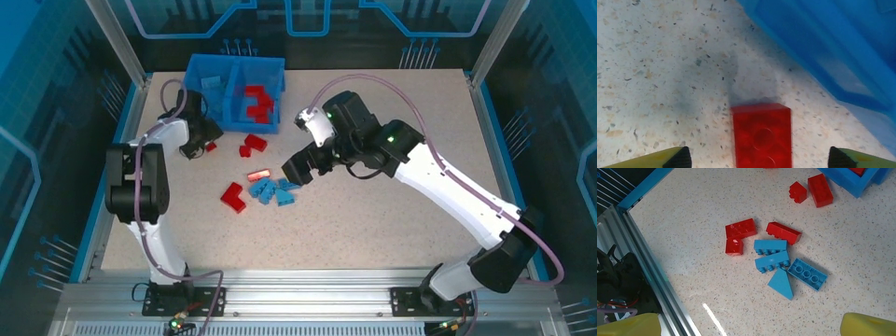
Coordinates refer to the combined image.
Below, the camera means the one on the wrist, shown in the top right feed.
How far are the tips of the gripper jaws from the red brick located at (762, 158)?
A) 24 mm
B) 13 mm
B)
